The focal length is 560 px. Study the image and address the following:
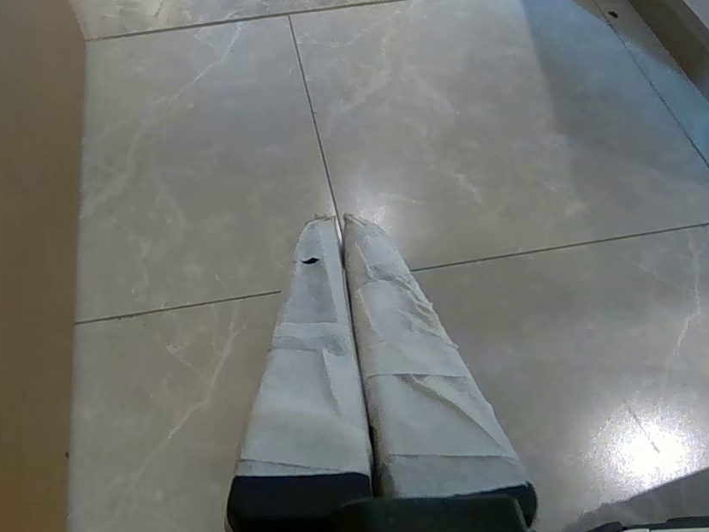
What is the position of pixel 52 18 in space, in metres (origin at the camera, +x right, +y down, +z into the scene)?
(-0.499, -0.410, 0.863)

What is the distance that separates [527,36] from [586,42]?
0.11 meters

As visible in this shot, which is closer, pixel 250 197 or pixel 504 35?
pixel 250 197

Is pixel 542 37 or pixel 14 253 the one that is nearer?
pixel 14 253

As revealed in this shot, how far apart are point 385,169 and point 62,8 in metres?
0.64

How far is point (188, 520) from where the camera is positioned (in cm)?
63.9

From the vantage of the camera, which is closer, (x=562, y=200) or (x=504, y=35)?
(x=562, y=200)

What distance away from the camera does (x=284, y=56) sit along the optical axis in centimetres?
105.4

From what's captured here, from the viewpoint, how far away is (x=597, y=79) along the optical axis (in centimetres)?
106.6

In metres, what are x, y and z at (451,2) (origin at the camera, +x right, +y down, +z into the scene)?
(0.194, -0.535, 1.158)

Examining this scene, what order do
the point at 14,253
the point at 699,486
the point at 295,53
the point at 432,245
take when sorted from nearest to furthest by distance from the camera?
the point at 14,253, the point at 699,486, the point at 432,245, the point at 295,53

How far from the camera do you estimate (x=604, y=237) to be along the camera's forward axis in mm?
886

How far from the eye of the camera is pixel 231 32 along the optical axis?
42.57 inches

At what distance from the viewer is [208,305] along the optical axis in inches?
30.73

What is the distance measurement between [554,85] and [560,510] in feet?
2.38

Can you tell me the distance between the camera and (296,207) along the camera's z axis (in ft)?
2.88

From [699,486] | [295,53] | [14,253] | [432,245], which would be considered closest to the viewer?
[14,253]

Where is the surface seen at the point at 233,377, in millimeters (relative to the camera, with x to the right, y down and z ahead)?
(-163, 149, 730)

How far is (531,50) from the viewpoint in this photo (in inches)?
43.15

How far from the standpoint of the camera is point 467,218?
0.89 metres

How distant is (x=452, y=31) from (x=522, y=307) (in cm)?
59.9

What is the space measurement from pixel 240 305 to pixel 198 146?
0.32 meters

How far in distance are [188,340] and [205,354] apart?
33 mm
